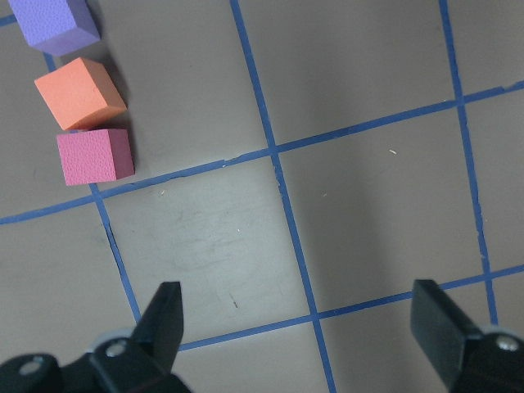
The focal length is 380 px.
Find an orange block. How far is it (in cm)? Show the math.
Location: (79, 92)
Edge pixels: (64, 65), (96, 125)
Apparent span = sqrt((96 - 64)^2 + (125 - 65)^2) = 68 px
Real span ≈ 7.8 cm
Distance = focal length * real span / apparent span = 380 * 7.8 / 68 = 43.6 cm
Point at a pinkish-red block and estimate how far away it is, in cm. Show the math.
Location: (95, 155)
Edge pixels: (92, 131), (99, 182)
Apparent span = sqrt((99 - 92)^2 + (182 - 131)^2) = 51 px
Real span ≈ 5.9 cm
Distance = focal length * real span / apparent span = 380 * 5.9 / 51 = 44.0 cm
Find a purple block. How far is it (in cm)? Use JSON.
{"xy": [57, 28], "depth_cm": 41.0}
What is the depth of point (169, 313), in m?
0.13
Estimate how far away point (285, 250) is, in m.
0.52
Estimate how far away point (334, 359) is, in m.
0.55
